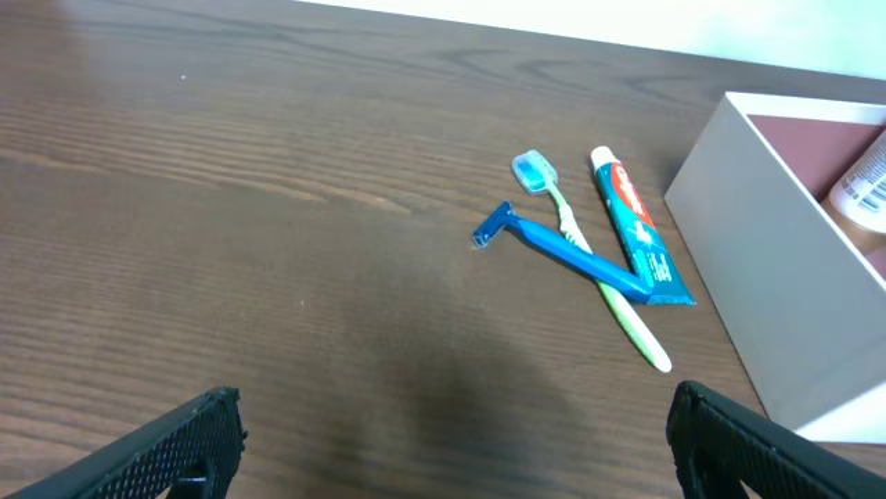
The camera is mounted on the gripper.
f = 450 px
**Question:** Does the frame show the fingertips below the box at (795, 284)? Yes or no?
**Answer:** yes

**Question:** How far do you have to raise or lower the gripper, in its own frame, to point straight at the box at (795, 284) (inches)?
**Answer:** 1.6 down

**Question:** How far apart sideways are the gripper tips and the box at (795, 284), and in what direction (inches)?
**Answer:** 6.8 right

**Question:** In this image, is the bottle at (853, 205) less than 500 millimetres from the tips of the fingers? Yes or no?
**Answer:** yes

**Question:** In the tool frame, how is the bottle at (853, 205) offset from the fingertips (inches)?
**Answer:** 11.1 right; 1.4 down; 8.7 forward

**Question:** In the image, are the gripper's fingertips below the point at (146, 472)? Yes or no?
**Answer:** no

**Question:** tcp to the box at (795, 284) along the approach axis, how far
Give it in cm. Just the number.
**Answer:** 12.0

